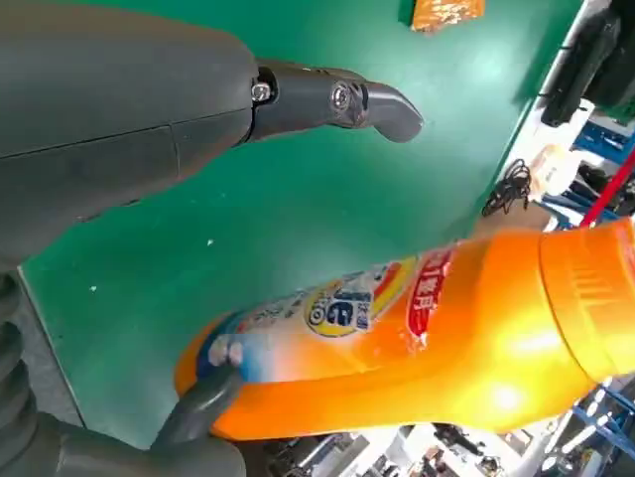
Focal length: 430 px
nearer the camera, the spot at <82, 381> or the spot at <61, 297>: The spot at <61, 297>.
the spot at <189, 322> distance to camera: 378 millimetres.
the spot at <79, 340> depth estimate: 298 millimetres.
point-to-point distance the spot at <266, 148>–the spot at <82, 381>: 229 millimetres.
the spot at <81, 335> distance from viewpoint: 297 millimetres.
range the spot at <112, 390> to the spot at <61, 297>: 127 millimetres.
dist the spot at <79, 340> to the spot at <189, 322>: 97 millimetres.
